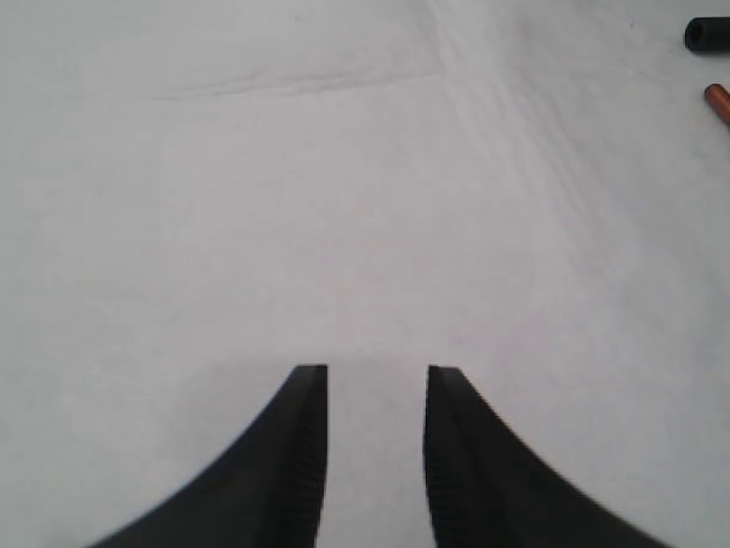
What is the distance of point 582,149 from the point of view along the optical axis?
0.276m

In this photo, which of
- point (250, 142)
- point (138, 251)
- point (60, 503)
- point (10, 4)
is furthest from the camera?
point (10, 4)

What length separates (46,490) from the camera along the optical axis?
0.178 metres

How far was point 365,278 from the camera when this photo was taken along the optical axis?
0.227 meters

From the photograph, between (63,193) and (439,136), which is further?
(439,136)

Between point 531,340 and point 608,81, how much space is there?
166mm

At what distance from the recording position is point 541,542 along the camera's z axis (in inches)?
2.52

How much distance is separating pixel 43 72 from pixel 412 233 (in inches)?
7.38

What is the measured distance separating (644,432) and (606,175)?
11.9cm

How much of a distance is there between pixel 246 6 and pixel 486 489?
1.001ft

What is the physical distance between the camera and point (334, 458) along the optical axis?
7.44 inches

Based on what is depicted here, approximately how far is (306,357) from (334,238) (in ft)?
0.174

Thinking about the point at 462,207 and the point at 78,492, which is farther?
the point at 462,207

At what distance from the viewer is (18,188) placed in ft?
0.784

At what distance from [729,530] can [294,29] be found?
0.283m

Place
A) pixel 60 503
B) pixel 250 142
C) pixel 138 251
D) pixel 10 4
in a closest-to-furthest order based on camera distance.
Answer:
pixel 60 503
pixel 138 251
pixel 250 142
pixel 10 4

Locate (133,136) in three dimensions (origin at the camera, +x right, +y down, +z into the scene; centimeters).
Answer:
(-10.0, -6.0, 26.0)

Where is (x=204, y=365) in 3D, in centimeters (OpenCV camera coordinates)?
(-5.4, 3.1, 20.3)

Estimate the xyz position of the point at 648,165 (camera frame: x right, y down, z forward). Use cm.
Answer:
(13.0, -5.0, 27.4)

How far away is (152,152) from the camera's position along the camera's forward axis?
10.06 inches

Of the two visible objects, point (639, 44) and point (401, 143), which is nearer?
point (401, 143)

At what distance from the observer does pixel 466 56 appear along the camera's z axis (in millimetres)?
309

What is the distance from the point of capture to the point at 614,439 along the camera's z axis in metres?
0.199
